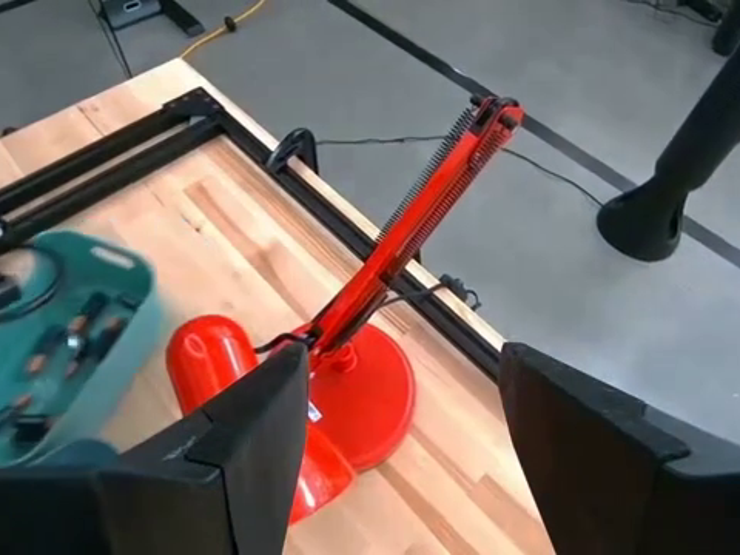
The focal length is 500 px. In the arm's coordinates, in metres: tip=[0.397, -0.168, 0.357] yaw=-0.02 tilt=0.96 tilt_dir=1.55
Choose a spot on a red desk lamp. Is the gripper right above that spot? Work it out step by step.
Red desk lamp: at (363, 386)
Spot straight below the gripper: (375, 553)
Error right in the picture: about -0.010 m
Error up in the picture: about 0.134 m
Picture right, in the arm's axes = (cos(yaw), sin(yaw)) = (cos(-0.02), sin(-0.02)) = (1.000, -0.020)
Picture up, in the arm's axes = (-sin(yaw), cos(yaw)) = (0.020, 1.000)
Move = error right * picture right + error up * picture up = -0.010 * (1.000, -0.020) + 0.134 * (0.020, 1.000) = (-0.007, 0.134) m
New position = tip + move = (0.397, -0.168) + (-0.007, 0.134) = (0.390, -0.034) m
Length of the move = sqrt((-0.007)^2 + 0.134^2) = 0.134 m
Lined up (within 0.02 m)? 0.134 >= 0.02, so no
